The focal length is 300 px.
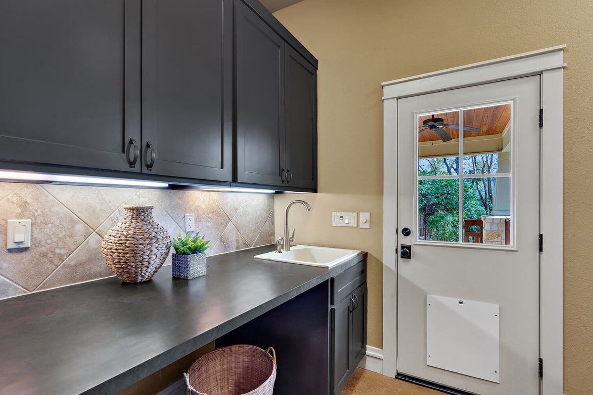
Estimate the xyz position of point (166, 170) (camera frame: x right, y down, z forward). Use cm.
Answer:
(-52, -11, 118)

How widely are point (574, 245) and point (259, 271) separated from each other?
5.57ft

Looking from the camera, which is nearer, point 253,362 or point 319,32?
point 253,362

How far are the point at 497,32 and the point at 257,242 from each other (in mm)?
2098

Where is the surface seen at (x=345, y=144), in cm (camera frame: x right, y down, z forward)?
(38, -40, 227)

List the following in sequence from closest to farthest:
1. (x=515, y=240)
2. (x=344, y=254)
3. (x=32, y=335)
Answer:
(x=32, y=335), (x=515, y=240), (x=344, y=254)

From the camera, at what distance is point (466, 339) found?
183 cm

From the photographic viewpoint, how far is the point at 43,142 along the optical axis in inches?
33.0

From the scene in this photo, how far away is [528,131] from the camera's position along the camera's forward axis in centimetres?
171

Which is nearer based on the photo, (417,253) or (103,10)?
(103,10)

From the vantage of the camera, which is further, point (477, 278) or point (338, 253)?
point (338, 253)

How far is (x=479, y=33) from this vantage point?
1.86m

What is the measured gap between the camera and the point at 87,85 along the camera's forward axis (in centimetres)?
94

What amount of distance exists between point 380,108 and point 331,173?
23.2 inches

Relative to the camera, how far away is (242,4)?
1.58 meters

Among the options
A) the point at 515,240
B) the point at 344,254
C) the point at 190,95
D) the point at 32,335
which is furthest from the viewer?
the point at 344,254

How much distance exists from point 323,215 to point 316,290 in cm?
87

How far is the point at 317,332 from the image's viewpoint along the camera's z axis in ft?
5.07

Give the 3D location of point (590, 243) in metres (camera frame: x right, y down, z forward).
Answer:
(1.55, 0.25, 1.58)

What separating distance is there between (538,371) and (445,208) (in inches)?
40.5

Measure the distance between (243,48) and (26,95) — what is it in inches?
41.3

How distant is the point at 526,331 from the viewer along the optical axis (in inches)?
66.7

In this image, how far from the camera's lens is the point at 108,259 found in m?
1.21
